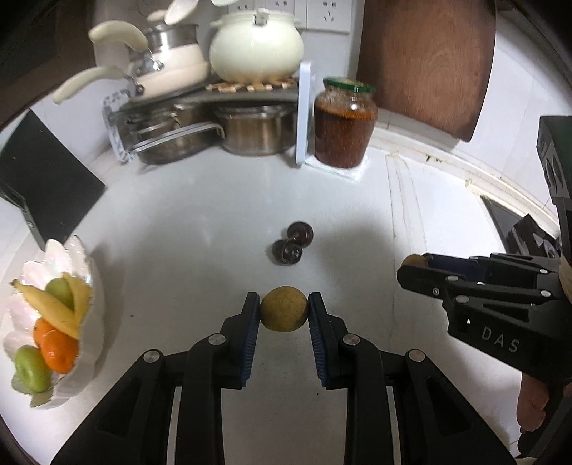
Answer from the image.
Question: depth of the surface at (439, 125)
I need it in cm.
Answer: Roughly 30.4 centimeters.

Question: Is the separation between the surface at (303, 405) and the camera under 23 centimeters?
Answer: yep

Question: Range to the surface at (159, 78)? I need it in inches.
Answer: Depth: 9.4 inches.

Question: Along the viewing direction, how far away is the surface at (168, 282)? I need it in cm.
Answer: It's 20.4 centimeters away.

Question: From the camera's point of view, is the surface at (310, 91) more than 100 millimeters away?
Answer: yep

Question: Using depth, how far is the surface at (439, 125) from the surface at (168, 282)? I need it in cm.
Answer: Roughly 51.6 centimeters.

